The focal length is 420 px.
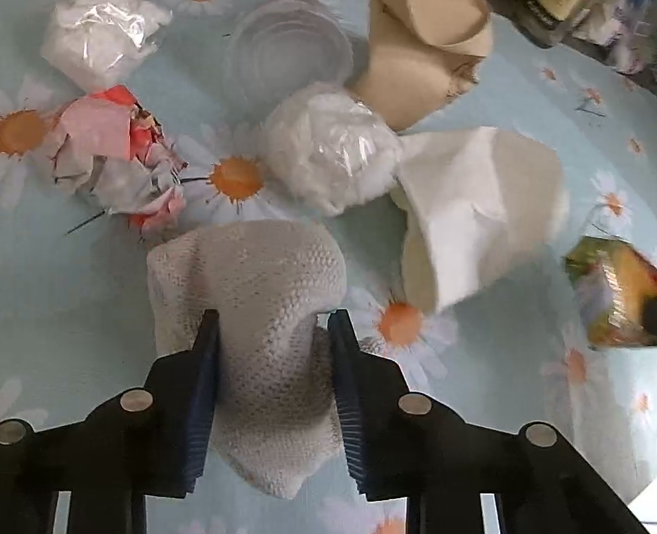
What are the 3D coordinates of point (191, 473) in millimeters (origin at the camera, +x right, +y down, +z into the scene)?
(-24, 39, 69)

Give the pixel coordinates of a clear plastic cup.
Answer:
(288, 51)

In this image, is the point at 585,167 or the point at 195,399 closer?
the point at 195,399

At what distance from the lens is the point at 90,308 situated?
0.472 feet

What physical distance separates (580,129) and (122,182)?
1.177ft

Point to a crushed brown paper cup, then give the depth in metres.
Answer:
[422, 47], 0.172 metres

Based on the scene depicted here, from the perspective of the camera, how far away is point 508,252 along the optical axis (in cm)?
18.8

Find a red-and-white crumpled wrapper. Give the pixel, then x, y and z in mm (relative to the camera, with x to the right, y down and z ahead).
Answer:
[118, 153], at (-68, -36, 123)

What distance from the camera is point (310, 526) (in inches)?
5.93

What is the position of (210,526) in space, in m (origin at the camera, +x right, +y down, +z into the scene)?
(-0.041, 0.101, 0.137)

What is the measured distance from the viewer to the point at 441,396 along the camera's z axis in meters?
0.19

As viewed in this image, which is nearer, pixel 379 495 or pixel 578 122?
pixel 379 495

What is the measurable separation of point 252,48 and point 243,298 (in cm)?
11.8

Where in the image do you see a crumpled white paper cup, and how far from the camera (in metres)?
(476,206), 0.175 metres

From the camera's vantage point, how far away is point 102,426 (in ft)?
0.23

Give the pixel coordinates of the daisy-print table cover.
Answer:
[1, 308]

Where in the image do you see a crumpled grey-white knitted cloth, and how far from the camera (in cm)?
(264, 301), 11.3 cm

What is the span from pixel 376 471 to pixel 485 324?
0.16 meters

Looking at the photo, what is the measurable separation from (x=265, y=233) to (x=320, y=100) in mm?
67

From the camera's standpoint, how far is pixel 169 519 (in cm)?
13.2

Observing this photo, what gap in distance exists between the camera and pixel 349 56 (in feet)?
0.58

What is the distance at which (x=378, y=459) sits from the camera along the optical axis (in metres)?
0.07

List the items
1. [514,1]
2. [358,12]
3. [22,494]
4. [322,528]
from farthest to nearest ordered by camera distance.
1. [514,1]
2. [358,12]
3. [322,528]
4. [22,494]
